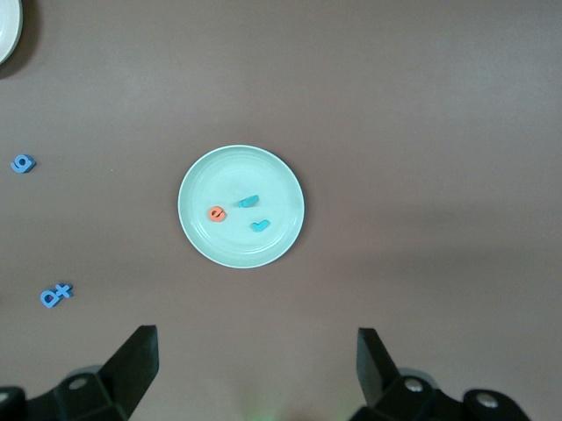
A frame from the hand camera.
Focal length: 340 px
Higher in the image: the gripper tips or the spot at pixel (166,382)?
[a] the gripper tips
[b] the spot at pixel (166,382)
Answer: a
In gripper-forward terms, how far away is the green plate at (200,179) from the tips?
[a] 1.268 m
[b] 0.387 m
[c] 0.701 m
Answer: b
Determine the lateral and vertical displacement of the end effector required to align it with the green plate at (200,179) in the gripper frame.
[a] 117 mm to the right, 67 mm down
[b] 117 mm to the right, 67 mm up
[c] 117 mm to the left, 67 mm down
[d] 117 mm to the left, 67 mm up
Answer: d
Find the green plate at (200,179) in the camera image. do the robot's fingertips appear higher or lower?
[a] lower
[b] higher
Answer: a
